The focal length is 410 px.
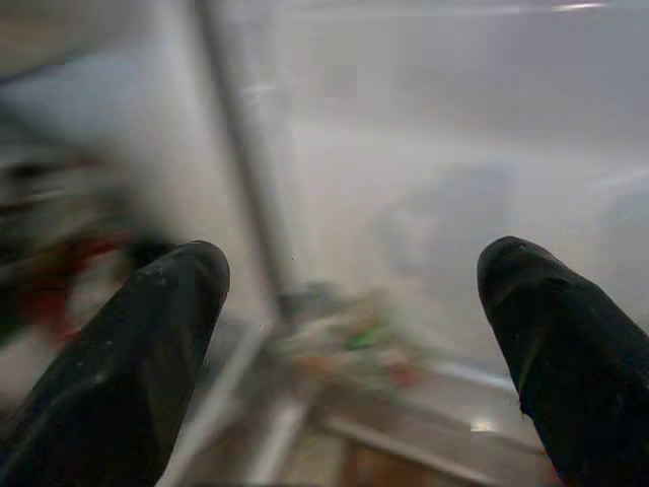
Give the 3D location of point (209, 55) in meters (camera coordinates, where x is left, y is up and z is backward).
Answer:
(0.097, 0.153, -0.338)

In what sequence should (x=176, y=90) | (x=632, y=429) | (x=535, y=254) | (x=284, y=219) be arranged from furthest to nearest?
(x=284, y=219) → (x=176, y=90) → (x=535, y=254) → (x=632, y=429)

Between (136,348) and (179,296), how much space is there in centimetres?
1.3

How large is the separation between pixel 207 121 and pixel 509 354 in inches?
13.70

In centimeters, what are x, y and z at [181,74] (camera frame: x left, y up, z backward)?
(12.4, 14.1, -35.0)

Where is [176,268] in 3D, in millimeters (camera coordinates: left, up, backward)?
(28, -5, -78)

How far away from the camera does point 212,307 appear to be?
0.09 meters

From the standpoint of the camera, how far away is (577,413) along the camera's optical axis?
0.07 m

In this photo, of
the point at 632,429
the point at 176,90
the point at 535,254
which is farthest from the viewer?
the point at 176,90

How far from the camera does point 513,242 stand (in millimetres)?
98

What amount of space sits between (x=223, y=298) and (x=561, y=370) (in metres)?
0.07

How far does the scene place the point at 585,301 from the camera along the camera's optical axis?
6.9 centimetres

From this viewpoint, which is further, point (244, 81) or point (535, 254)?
point (244, 81)

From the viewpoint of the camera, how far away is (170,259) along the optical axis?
8.3 cm

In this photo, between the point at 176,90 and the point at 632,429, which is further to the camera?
the point at 176,90

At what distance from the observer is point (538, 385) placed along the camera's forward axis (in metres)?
0.08

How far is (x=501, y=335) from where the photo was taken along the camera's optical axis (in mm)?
92

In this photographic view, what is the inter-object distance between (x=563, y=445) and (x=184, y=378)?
0.07 meters

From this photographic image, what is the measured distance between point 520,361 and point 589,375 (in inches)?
0.81

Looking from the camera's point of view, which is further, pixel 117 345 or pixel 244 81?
pixel 244 81

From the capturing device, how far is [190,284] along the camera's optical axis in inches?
3.02

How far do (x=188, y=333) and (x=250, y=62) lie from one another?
12.89 inches

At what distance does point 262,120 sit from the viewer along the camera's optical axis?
1.268ft
